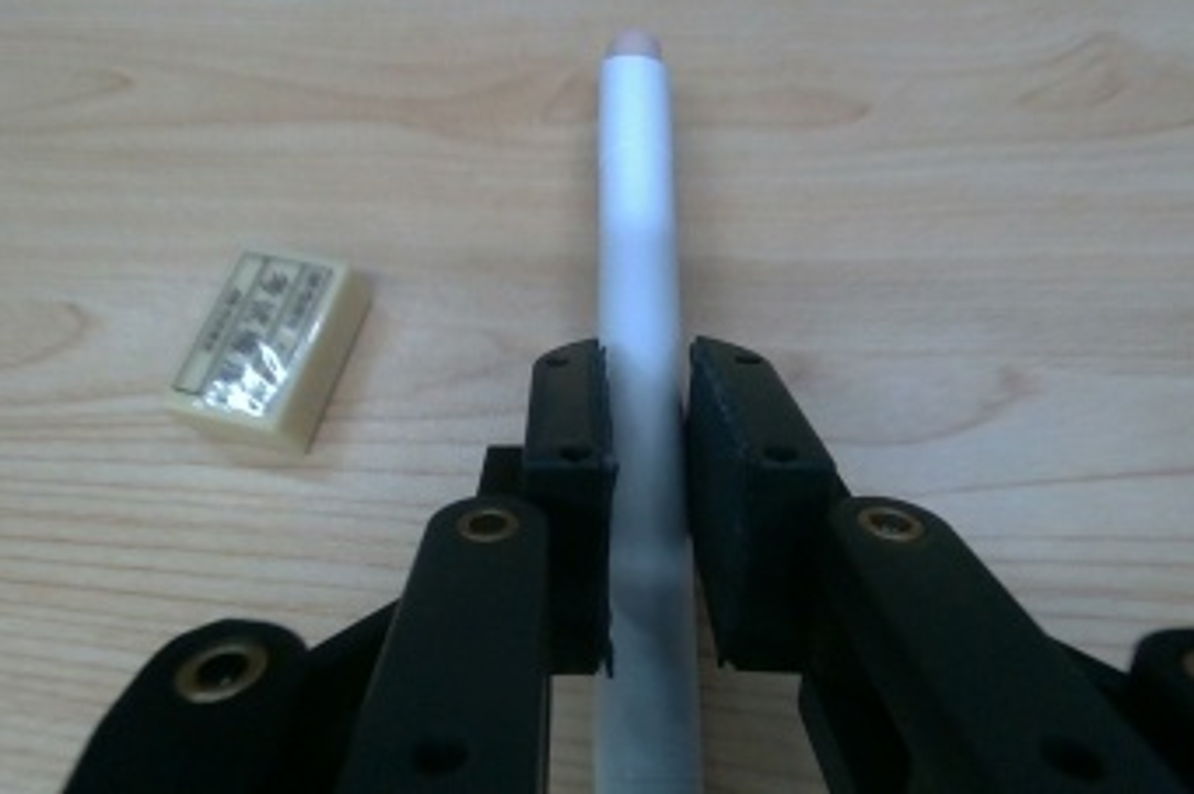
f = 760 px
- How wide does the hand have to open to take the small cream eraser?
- 24 millimeters.
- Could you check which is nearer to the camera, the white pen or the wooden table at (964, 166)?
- The white pen.
